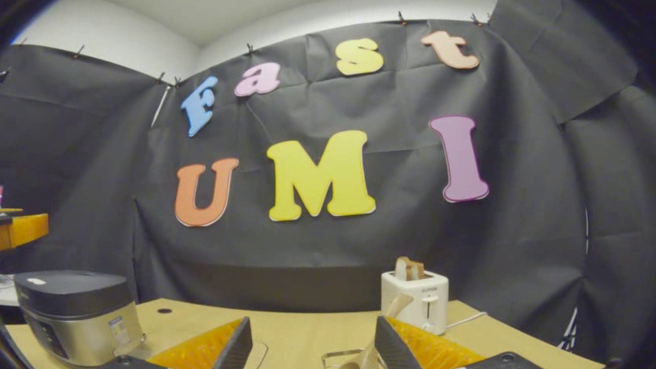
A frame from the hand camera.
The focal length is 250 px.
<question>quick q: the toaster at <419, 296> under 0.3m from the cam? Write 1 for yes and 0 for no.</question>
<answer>0</answer>
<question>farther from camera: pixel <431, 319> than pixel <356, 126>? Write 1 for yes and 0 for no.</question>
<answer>0</answer>
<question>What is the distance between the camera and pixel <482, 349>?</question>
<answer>0.340m</answer>
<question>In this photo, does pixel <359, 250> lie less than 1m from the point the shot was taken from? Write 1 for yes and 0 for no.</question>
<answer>1</answer>
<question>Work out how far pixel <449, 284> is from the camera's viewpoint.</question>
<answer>0.669m</answer>
